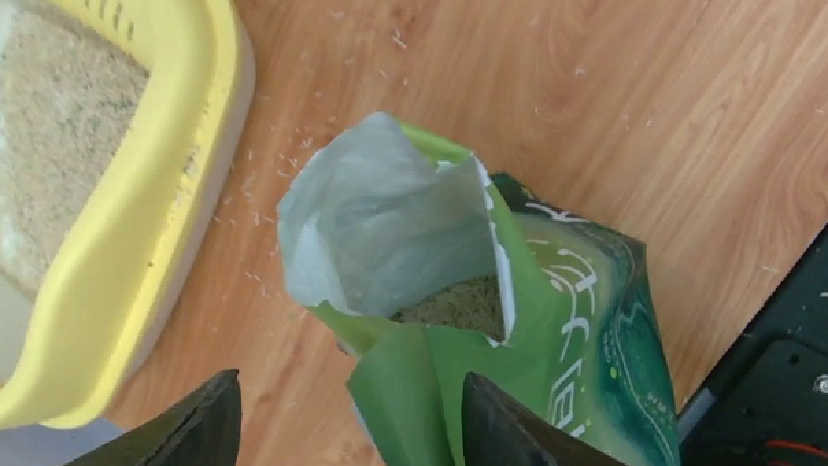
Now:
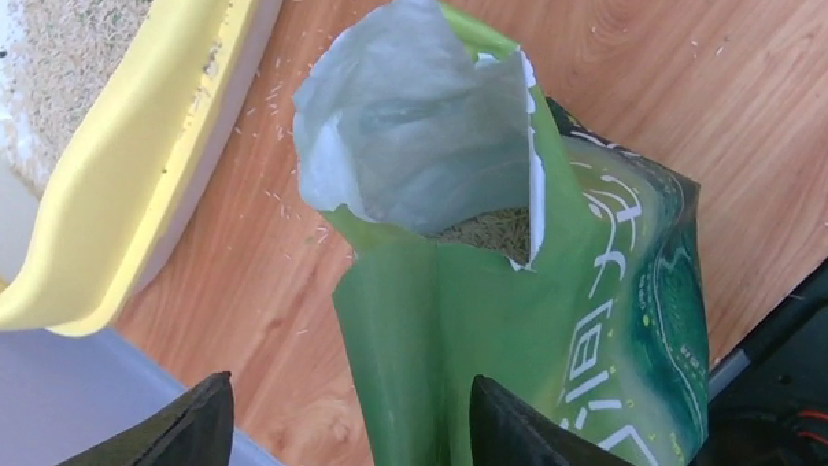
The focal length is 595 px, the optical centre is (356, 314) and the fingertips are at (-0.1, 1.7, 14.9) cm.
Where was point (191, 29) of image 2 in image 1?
[170, 136]
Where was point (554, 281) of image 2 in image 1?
[529, 352]
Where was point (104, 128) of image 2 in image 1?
[94, 228]
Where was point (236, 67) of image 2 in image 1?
[213, 166]
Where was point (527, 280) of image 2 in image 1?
[505, 354]
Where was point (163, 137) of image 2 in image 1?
[149, 233]
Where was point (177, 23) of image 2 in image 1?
[158, 133]
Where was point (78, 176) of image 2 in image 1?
[71, 274]
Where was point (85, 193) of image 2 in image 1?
[78, 290]
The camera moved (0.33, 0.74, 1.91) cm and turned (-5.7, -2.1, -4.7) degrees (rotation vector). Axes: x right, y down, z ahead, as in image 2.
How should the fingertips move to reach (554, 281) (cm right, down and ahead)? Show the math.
Same point in image 1: (529, 352)
Lens distortion: small
With the camera's turn undone = (529, 352) rotated by (5.7, 2.1, 4.7) degrees = (551, 308)
Disparity in y = 308 - 281 = 27 px
Pixels from centre = 308 - 314 = -6 px
Depth = (focal length · move down - pixels from centre · move ahead) / disparity = (595 · 0.74 - (-6) · 1.91) / 27 = (440.3 - (-11.46)) / 27 = 451.76 / 27 = 16.7 cm
Right of the camera = (x - centre x) · depth / focal length = (554 - 356) · 16.7 / 595 = 5.6 cm
Down from the camera = (y - centre y) · depth / focal length = (281 - 314) · 16.7 / 595 = -0.9 cm
Offset = (right, down, depth) - fingertips = (5.6, -0.9, 16.7) - (-0.1, 1.7, 14.9) = (5.7, -2.6, 1.8) cm
Between the fingers? no
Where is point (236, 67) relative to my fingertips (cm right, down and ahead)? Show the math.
Same point in image 1: (213, 166)
Lens distortion: small
With the camera's turn undone = (213, 166) rotated by (5.7, 2.1, 4.7) degrees = (247, 92)
Disparity in y = 92 - 67 = 25 px
Pixels from centre = 92 - 314 = -222 px
Depth = (focal length · move down - pixels from centre · move ahead) / disparity = (595 · 0.74 - (-222) · 1.91) / 25 = (440.3 - (-424.02)) / 25 = 864.32 / 25 = 34.6 cm
Right of the camera = (x - centre x) · depth / focal length = (236 - 356) · 34.6 / 595 = -7.0 cm
Down from the camera = (y - centre y) · depth / focal length = (67 - 314) · 34.6 / 595 = -14.4 cm
Offset = (right, down, depth) - fingertips = (-7.0, -14.4, 34.6) - (-0.1, 1.7, 14.9) = (-6.9, -16.1, 19.7) cm
Between the fingers? no
